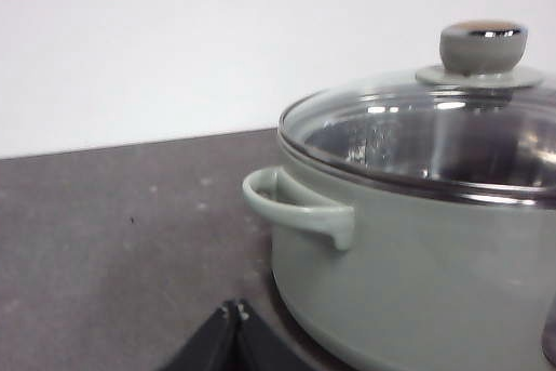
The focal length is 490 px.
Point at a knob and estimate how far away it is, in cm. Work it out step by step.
Location: (479, 45)
Opposite edges: (483, 21), (483, 74)
Size in pixels = 74 − 21 = 53 px
True size ≈ 3.0 cm
Depth = focal length × true size ÷ size in pixels = 490 × 3.0 ÷ 53 = 27.7 cm
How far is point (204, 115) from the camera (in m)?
0.80
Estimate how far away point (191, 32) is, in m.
0.74
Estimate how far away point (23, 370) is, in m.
0.33
